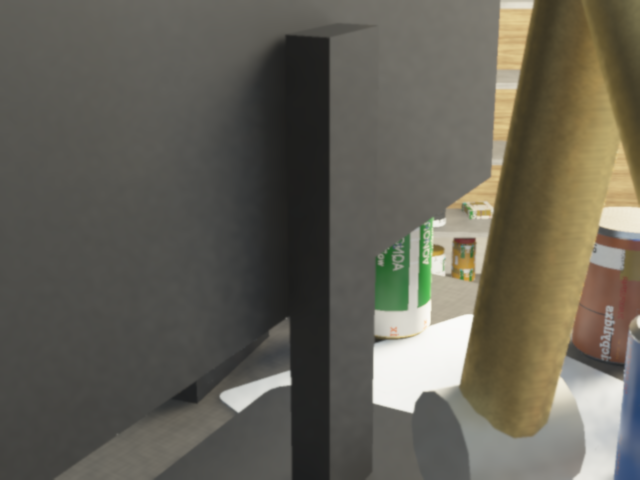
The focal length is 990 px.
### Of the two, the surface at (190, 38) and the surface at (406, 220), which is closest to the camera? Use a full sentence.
Measured from the camera, the closer of the surface at (190, 38) and the surface at (406, 220) is the surface at (190, 38).

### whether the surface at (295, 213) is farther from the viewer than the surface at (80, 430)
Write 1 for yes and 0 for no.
1

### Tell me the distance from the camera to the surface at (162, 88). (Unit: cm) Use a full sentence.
The camera is separated from the surface at (162, 88) by 41.1 centimeters.

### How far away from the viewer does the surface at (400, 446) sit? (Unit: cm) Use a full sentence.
Relative to the camera, the surface at (400, 446) sits at a depth of 63.8 centimeters.

